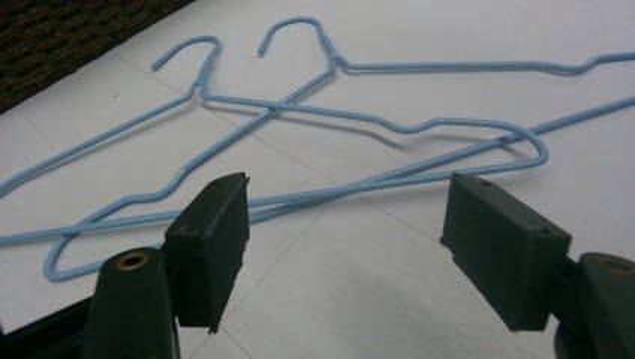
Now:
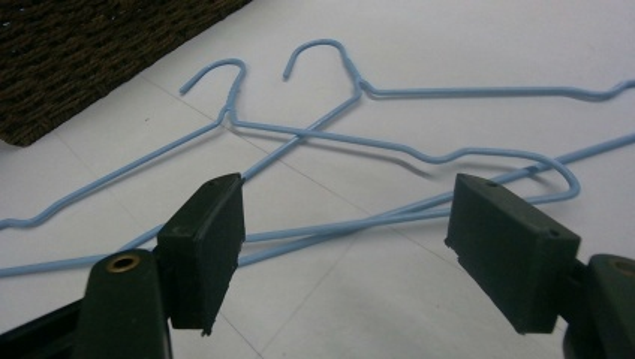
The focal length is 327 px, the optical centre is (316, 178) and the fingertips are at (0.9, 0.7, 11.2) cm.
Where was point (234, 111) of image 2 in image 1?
[206, 86]
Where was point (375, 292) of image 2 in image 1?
[341, 261]
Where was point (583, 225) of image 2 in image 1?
[551, 192]
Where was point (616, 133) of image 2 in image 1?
[587, 105]
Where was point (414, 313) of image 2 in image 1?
[380, 281]
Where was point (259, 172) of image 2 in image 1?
[229, 145]
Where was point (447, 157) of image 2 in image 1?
[419, 127]
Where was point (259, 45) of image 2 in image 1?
[236, 23]
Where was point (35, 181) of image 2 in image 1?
out of view
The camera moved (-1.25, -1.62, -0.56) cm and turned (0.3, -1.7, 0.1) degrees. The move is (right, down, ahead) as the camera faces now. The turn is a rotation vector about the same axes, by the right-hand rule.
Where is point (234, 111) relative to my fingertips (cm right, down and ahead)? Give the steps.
In image 1: (206, 86)
Lens distortion: small
With the camera's turn undone = (206, 86) rotated by (-0.3, 1.7, -0.1) degrees = (217, 89)
Disparity in y = 89 - 111 = -22 px
Pixels from centre = 89 - 178 = -89 px
Depth = (focal length * move down - pixels from centre * move ahead) / disparity = (327 * (-1.62) - (-89) * (-0.56)) / (-22) = (-529.74 - 49.84) / (-22) = -579.58 / (-22) = 26.3 cm
Right of the camera = (x - centre x) * depth / focal length = (234 - 316) * 26.3 / 327 = -6.6 cm
Down from the camera = (y - centre y) * depth / focal length = (111 - 178) * 26.3 / 327 = -5.4 cm
Offset = (right, down, depth) - fingertips = (-6.6, -5.4, 26.3) - (0.9, 0.7, 11.2) = (-7.5, -6.1, 15.1) cm
Is that point where the fingertips would close? no
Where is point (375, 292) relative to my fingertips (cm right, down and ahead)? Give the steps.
In image 1: (341, 261)
Lens distortion: small
With the camera's turn undone = (341, 261) rotated by (-0.3, 1.7, -0.1) degrees = (351, 263)
Disparity in y = 263 - 292 = -29 px
Pixels from centre = 263 - 178 = 85 px
Depth = (focal length * move down - pixels from centre * move ahead) / disparity = (327 * (-1.62) - 85 * (-0.56)) / (-29) = (-529.74 - (-47.6)) / (-29) = -482.14 / (-29) = 16.6 cm
Right of the camera = (x - centre x) * depth / focal length = (375 - 316) * 16.6 / 327 = 3.0 cm
Down from the camera = (y - centre y) * depth / focal length = (292 - 178) * 16.6 / 327 = 5.8 cm
Offset = (right, down, depth) - fingertips = (3.0, 5.8, 16.6) - (0.9, 0.7, 11.2) = (2.1, 5.1, 5.4) cm
Is that point where the fingertips would close? no
